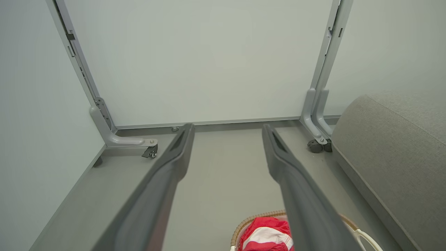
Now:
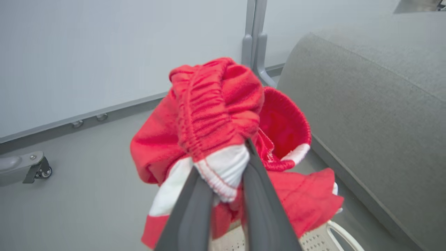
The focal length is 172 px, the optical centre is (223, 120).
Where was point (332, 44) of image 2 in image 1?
[382, 105]
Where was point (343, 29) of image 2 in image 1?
[393, 95]
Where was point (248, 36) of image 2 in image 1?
[313, 89]
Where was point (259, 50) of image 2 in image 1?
[320, 101]
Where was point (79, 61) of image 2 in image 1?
[195, 89]
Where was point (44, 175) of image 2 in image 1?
[152, 155]
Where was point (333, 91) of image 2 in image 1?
[378, 140]
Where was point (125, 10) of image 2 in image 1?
[232, 64]
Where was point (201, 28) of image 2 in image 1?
[277, 80]
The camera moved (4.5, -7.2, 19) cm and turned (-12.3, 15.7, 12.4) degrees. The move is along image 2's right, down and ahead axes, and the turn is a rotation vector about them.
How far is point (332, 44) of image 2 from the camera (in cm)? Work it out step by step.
Same point in image 1: (382, 105)
Lens distortion: too large to triangulate
Depth ≈ 38.4 cm
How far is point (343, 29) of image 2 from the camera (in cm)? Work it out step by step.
Same point in image 1: (393, 95)
Lens distortion: too large to triangulate
Depth ≈ 39.6 cm
